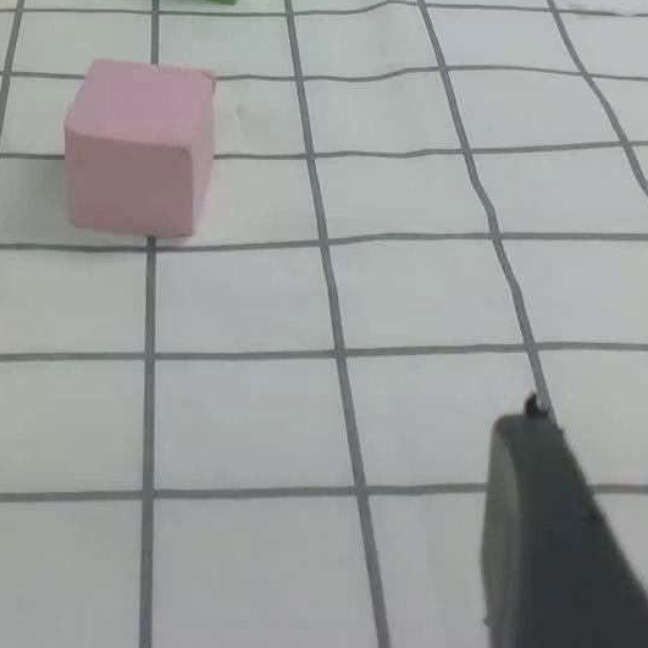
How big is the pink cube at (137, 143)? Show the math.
True size ≈ 4.7 cm
Edge pixels: (131, 234), (144, 65)
Size in pixels = √((144 − 131)² + (234 − 65)²) = 169 px
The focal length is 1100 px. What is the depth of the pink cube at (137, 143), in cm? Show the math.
Depth = focal length × true size ÷ size in pixels = 1100 × 4.7 ÷ 169 = 30.6 cm
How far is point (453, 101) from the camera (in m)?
0.357
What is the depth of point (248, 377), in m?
0.273
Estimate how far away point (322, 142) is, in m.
0.342
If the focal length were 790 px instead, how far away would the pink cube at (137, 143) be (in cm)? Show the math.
Depth = focal length × true size ÷ size in pixels = 790 × 4.7 ÷ 169 = 22.0 cm
